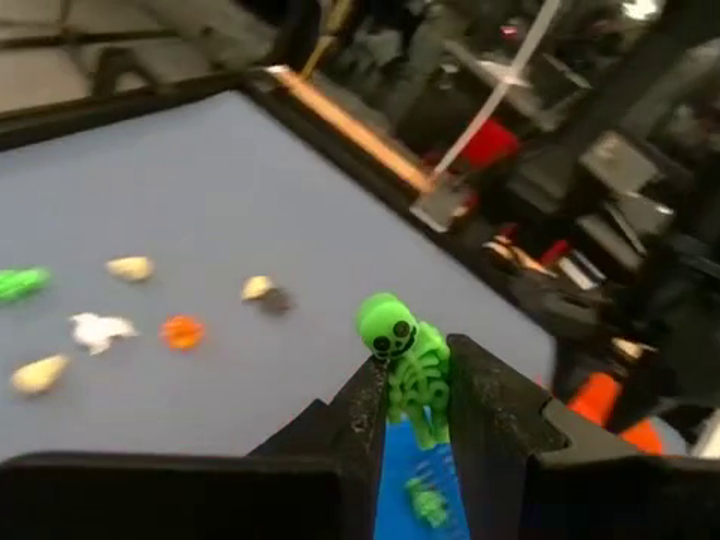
Q1. How far is the spot at pixel (42, 137) from me, looking through this camera? Use a full sentence.
A1. The photo places the spot at pixel (42, 137) at a depth of 0.390 meters.

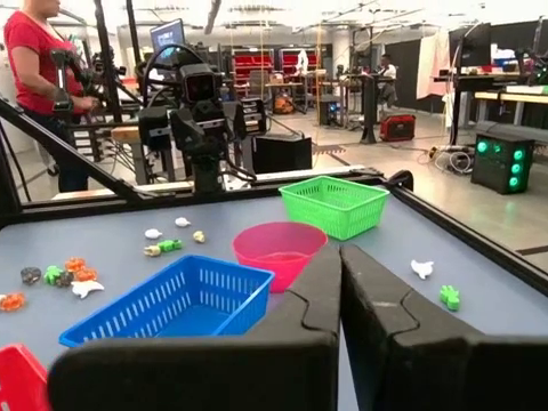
Q2. How far is the spot at pixel (344, 91) from me, looking through this camera? Use a full sentence.
A2. The photo places the spot at pixel (344, 91) at a depth of 3.964 meters.

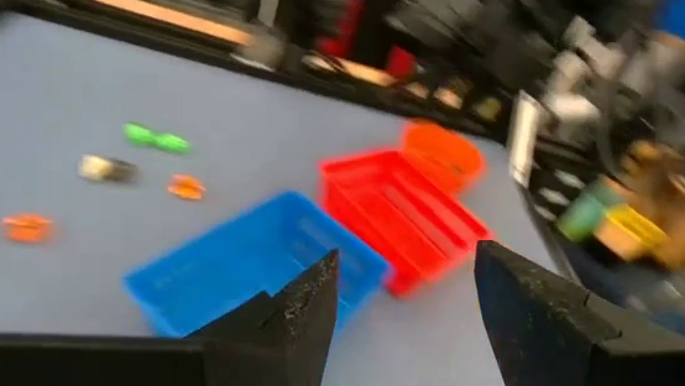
Q3. How far is the spot at pixel (380, 50) from me, looking through this camera? Use a full sentence.
A3. The photo places the spot at pixel (380, 50) at a depth of 0.964 meters.

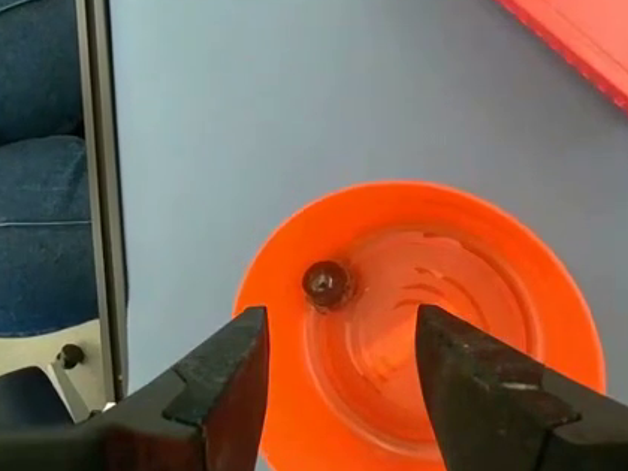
Q4. How far is the spot at pixel (503, 53) from me, looking through this camera? Use a full sentence.
A4. The photo places the spot at pixel (503, 53) at a depth of 0.179 meters.

